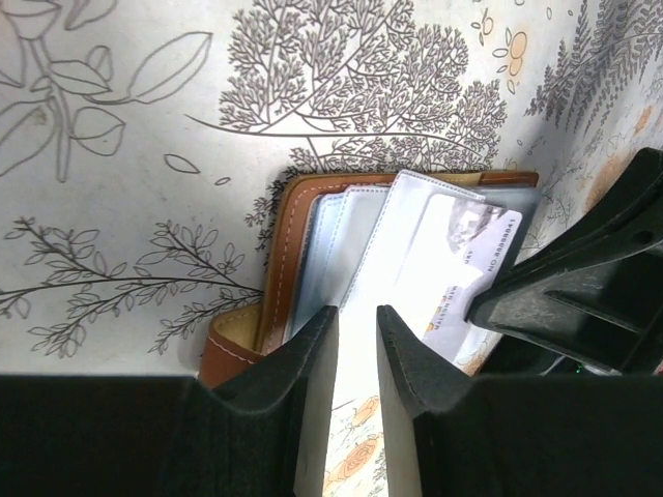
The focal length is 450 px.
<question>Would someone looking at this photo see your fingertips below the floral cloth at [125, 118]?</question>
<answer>yes</answer>
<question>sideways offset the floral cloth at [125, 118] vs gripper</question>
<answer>44 millimeters left</answer>
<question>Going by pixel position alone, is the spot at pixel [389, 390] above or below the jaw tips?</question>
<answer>below</answer>
